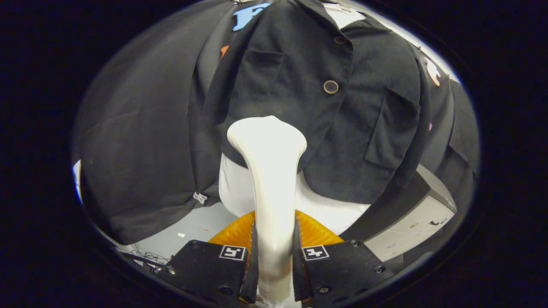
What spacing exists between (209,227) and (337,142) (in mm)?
1090

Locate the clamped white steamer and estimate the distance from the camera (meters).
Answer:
(269, 171), 0.126 meters

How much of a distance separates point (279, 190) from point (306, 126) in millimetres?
128

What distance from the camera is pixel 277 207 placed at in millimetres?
110

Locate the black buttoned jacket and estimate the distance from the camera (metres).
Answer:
[325, 99], 0.188 metres

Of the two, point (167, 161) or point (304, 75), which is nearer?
point (304, 75)

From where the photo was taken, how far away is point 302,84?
0.619ft

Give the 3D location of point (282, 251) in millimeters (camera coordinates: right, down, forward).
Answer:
(3, 88, 84)

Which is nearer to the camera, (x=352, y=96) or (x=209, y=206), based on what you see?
(x=352, y=96)

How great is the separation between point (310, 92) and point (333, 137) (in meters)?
0.09

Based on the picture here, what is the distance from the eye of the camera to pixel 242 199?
0.951 feet

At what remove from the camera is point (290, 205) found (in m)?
0.12

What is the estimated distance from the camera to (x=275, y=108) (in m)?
0.21

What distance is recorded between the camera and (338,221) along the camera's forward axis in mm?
253

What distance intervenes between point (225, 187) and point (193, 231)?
2.924 ft

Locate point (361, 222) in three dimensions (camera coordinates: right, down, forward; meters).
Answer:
(0.258, 0.235, 0.315)

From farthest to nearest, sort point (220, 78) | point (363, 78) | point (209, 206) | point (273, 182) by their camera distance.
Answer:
point (209, 206), point (220, 78), point (363, 78), point (273, 182)

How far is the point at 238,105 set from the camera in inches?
8.92

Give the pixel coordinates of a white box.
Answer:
[411,226]

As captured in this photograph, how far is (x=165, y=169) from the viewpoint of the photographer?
68.3 cm
